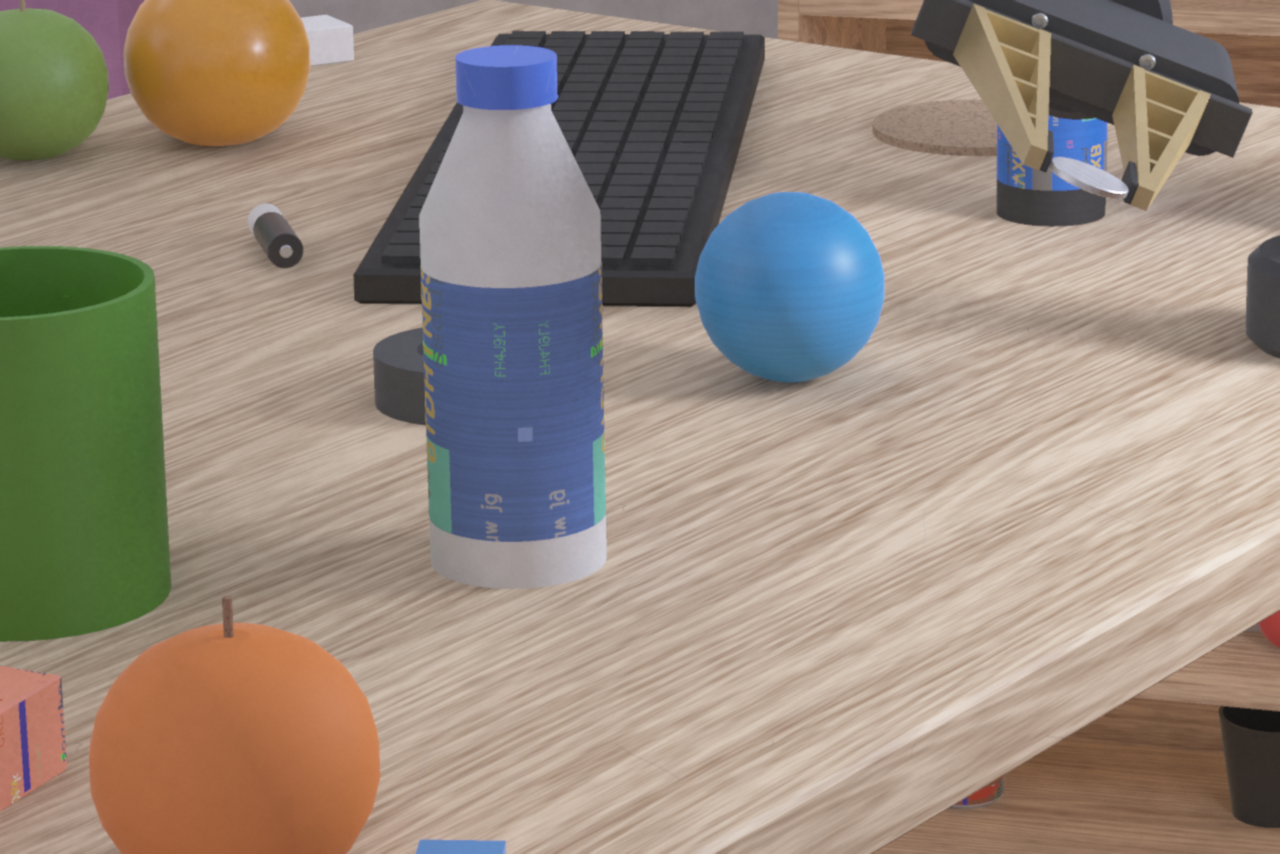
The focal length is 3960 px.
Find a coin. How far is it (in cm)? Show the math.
Location: (1088, 178)
Edges: (1051, 163), (1126, 193)
Span in the image = sqrt((1126 - 1051)**2 + (193 - 163)**2) = 81 px
True span ~ 2.1 cm
Distance = focal length * true span / span in the image = 3960 * 2.1 / 81 = 102.7 cm
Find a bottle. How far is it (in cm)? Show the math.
Location: (512, 337)
Edges: (505, 46), (520, 588)
Span in the image = sqrt((520 - 505)**2 + (588 - 46)**2) = 542 px
True span ~ 16.3 cm
Distance = focal length * true span / span in the image = 3960 * 16.3 / 542 = 119.1 cm
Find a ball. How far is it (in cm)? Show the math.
Location: (789, 287)
Edges: (766, 378), (812, 195)
Span in the image = sqrt((812 - 766)**2 + (378 - 195)**2) = 189 px
True span ~ 6.5 cm
Distance = focal length * true span / span in the image = 3960 * 6.5 / 189 = 136.2 cm
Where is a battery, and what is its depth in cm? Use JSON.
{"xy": [275, 236], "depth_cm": 154.9}
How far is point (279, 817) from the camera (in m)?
0.95
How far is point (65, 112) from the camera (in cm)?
170.5
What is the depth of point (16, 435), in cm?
114.1
